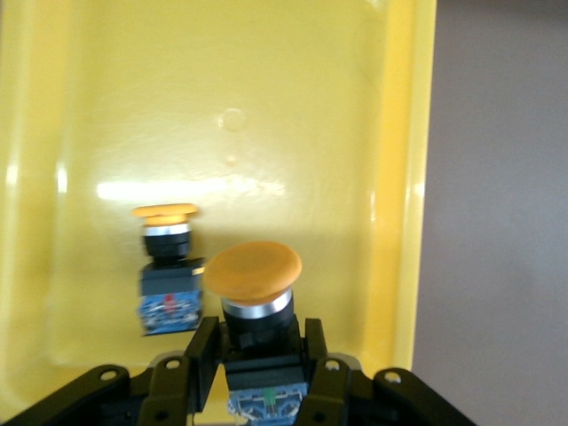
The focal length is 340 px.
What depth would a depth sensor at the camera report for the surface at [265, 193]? Close to 0.243 m.
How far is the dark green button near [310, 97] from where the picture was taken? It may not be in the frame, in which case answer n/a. n/a
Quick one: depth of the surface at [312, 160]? About 0.249 m.
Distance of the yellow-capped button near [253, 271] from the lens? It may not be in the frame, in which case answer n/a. The depth is 0.142 m.
